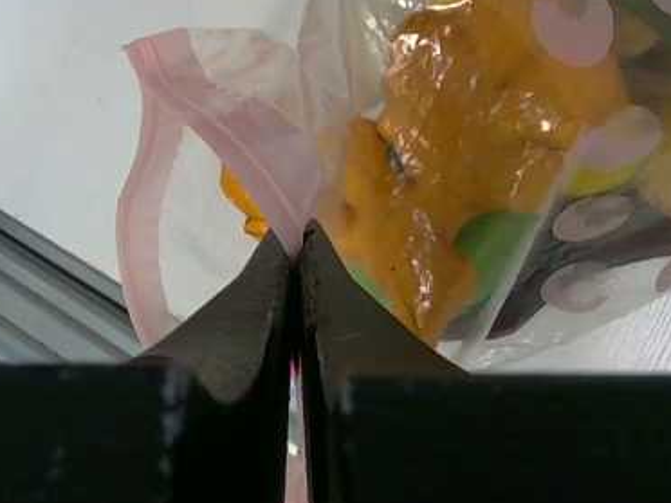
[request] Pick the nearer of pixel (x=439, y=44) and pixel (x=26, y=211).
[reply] Pixel (x=439, y=44).
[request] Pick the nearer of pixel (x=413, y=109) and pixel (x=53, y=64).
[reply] Pixel (x=413, y=109).
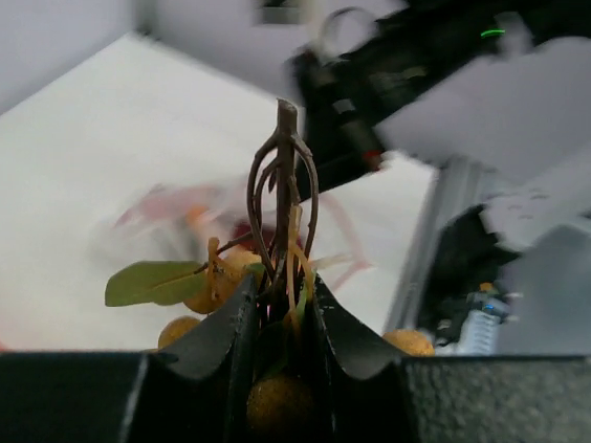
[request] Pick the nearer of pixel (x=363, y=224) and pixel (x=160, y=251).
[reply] Pixel (x=160, y=251).
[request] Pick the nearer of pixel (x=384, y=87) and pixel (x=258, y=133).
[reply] Pixel (x=384, y=87).
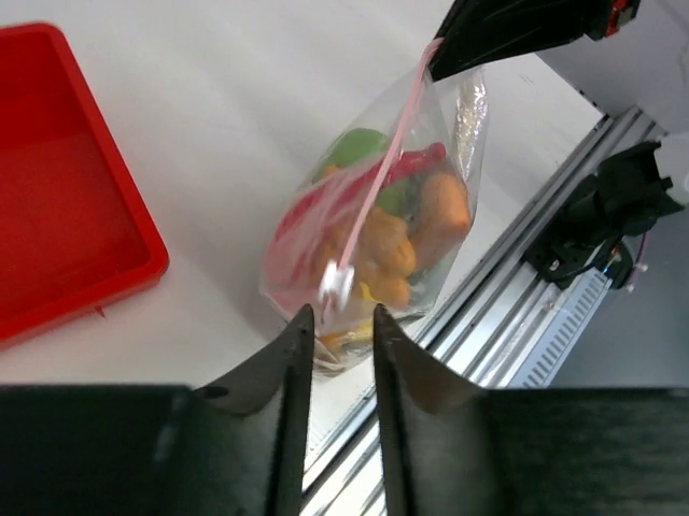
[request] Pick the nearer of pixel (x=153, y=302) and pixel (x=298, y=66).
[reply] Pixel (x=153, y=302).
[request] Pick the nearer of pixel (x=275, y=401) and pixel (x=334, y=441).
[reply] Pixel (x=275, y=401).
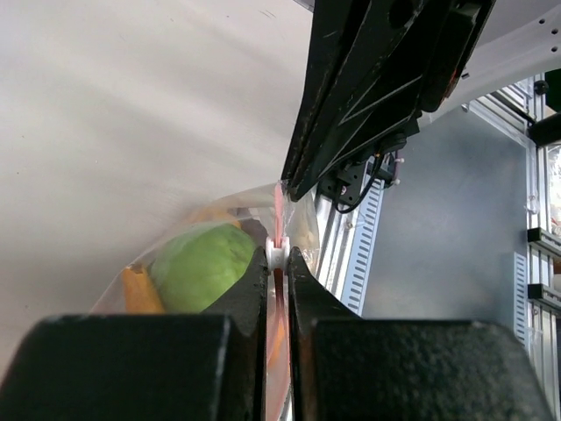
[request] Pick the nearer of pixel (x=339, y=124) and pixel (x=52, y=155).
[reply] Pixel (x=339, y=124).
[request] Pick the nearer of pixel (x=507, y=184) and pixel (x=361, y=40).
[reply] Pixel (x=361, y=40).
